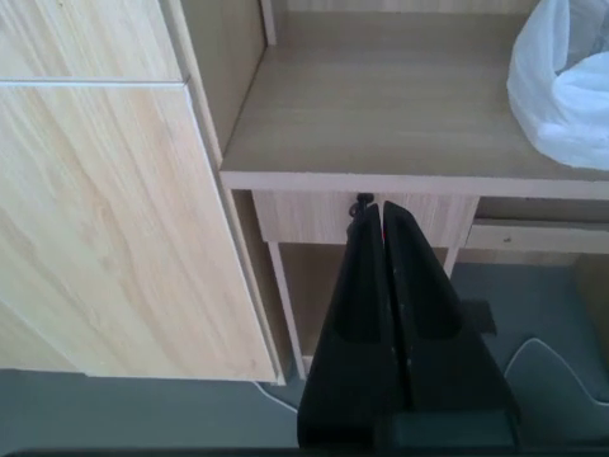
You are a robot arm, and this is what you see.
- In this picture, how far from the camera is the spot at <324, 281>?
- 983mm
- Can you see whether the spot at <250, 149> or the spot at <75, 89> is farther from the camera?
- the spot at <250, 149>
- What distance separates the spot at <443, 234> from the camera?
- 531mm
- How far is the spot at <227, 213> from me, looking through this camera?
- 523mm
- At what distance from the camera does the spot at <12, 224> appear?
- 571mm
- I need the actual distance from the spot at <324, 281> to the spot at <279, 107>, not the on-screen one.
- 524mm
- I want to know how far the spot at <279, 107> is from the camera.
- 548mm
